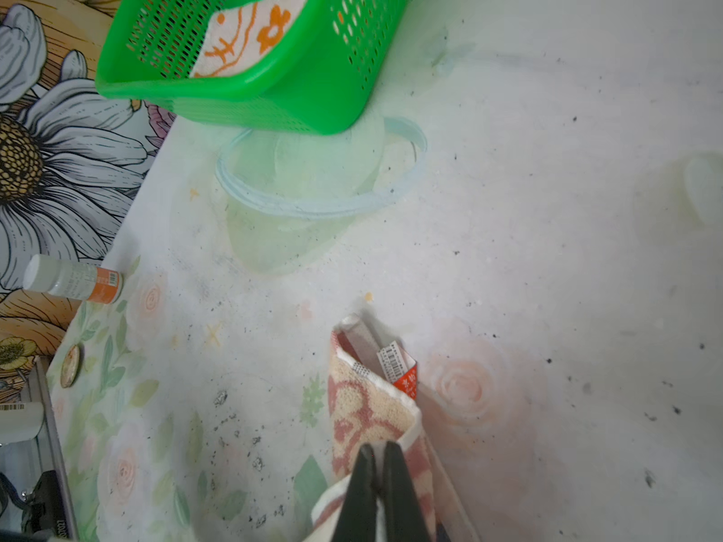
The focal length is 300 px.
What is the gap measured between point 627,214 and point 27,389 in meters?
0.817

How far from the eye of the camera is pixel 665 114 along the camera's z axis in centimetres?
15.4

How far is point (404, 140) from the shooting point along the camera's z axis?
24.3 centimetres

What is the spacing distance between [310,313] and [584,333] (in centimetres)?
18.5

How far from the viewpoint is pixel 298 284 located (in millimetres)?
263

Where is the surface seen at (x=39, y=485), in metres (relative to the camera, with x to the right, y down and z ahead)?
(-0.418, 0.262, 0.407)

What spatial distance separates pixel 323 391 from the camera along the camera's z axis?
0.222m

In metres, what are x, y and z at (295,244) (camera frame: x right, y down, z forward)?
(-0.059, -0.021, 0.278)

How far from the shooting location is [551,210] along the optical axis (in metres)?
0.171

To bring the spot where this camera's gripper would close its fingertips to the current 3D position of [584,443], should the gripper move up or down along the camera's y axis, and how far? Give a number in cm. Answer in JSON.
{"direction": "down", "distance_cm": 2.3}

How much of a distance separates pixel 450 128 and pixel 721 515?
0.766ft

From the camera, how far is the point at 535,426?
0.148 m

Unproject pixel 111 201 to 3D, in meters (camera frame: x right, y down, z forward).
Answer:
(-0.398, -0.103, 0.517)

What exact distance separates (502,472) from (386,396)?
0.070m

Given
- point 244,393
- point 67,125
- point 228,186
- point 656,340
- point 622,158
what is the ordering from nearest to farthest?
point 656,340, point 622,158, point 244,393, point 228,186, point 67,125

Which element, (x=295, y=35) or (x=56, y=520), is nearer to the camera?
(x=295, y=35)

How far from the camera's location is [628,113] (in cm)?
16.4

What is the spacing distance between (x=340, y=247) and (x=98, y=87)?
1.095 feet

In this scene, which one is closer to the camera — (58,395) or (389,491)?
(389,491)

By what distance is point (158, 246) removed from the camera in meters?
0.412

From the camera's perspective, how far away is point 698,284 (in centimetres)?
12.9

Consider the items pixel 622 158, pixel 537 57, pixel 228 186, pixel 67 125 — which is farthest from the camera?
pixel 67 125

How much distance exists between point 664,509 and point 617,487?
0.65 inches

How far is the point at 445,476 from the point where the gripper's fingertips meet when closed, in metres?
0.098

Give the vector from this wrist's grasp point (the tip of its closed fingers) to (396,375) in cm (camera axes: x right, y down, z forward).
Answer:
(1.8, 0.8, 9.9)

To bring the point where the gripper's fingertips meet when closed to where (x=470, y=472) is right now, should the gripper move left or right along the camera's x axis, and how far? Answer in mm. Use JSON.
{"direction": "right", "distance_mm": 55}
